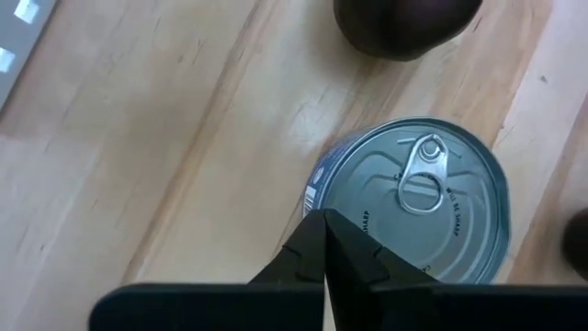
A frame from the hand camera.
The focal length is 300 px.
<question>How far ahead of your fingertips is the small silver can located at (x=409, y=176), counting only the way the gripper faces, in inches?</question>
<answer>0.6 inches</answer>
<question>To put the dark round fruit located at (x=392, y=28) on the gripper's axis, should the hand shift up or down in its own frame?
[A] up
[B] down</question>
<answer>[A]</answer>
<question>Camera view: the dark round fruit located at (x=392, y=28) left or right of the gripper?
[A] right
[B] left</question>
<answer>[A]</answer>
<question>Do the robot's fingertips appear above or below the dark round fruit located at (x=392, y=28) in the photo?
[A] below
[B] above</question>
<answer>[A]</answer>
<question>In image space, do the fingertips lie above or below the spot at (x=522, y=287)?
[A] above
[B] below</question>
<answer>[A]</answer>
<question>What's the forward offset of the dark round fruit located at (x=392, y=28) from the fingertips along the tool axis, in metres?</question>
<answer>0.017 metres</answer>
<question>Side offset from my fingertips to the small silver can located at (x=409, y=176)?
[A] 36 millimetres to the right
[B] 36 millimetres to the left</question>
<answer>[A]</answer>
